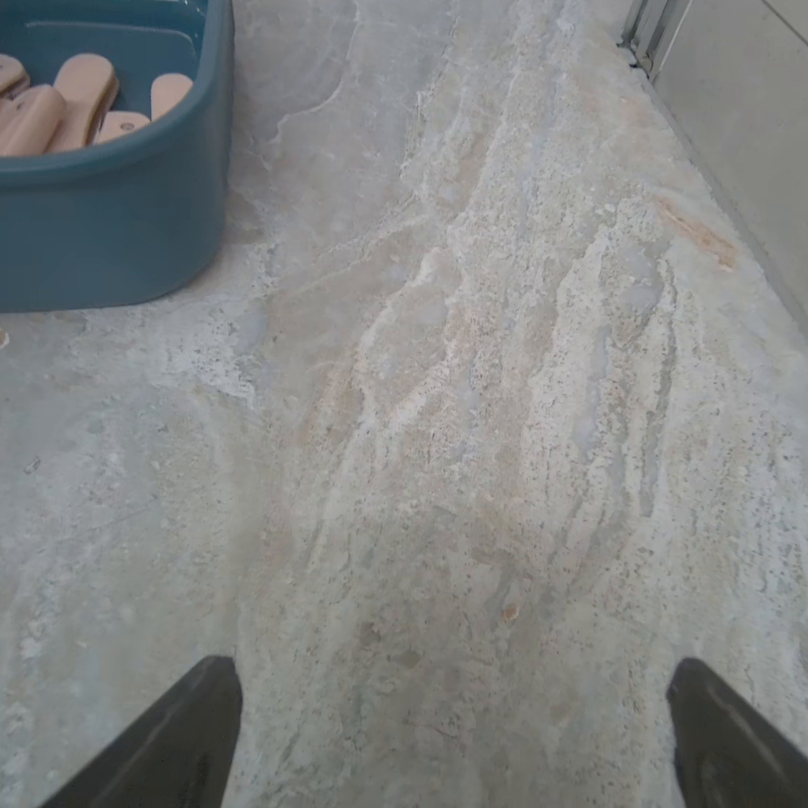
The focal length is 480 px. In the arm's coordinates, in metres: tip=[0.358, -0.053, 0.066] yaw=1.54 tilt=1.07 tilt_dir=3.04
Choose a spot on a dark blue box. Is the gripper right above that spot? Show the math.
Dark blue box: pixel (1, 227)
Spot straight below the gripper: (428, 702)
Error right in the picture ≈ -0.133 m
Error up in the picture ≈ 0.107 m
Picture right, in the arm's axes = (cos(yaw), sin(yaw)) = (cos(1.54), sin(1.54)) = (0.031, 1.000)
Picture up, in the arm's axes = (-sin(yaw), cos(yaw)) = (-1.000, 0.031)
Move = error right * picture right + error up * picture up = -0.133 * (0.031, 1.000) + 0.107 * (-1.000, 0.031) = (-0.111, -0.130) m
Target = tip + move = (0.358, -0.053) + (-0.111, -0.130) = (0.247, -0.183) m
Length of the move = sqrt((-0.111)^2 + (-0.130)^2) = 0.171 m
Lined up (within 0.02 m)? 0.171 >= 0.02, so no
